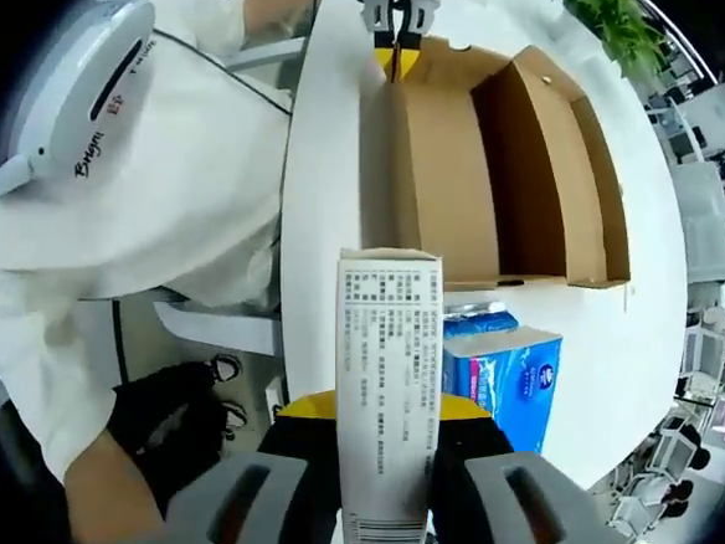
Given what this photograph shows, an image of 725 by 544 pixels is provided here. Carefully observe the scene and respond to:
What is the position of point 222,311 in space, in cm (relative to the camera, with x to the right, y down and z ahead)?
(-21.4, 5.9, 35.8)

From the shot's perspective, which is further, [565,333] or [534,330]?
[565,333]

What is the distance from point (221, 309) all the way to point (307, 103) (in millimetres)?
318

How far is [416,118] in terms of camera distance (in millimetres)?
288

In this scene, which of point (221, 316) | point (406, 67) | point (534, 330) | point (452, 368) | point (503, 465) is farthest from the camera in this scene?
point (221, 316)

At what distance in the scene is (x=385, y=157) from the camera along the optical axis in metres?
0.285

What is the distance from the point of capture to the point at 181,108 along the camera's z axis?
19.0 cm

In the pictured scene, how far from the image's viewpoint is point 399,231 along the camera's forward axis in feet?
0.862

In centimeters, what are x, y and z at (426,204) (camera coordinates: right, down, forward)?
(7.1, -7.6, 27.9)

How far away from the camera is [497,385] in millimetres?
143

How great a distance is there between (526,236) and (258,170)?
1.047 feet

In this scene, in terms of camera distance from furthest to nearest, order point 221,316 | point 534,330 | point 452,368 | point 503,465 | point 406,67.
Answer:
point 221,316, point 406,67, point 534,330, point 452,368, point 503,465

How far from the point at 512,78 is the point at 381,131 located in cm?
19.1

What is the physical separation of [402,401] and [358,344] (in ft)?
0.061

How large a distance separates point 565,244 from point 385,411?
0.771ft

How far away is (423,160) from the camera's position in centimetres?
28.3

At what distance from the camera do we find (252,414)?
3.268 feet

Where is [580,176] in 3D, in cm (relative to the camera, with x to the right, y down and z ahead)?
(26.9, -12.2, 22.6)

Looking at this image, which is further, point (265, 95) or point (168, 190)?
point (265, 95)

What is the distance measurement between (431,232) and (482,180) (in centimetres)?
10.2

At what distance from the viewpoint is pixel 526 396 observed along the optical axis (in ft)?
0.467

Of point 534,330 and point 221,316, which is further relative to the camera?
point 221,316

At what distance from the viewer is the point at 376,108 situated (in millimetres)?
289
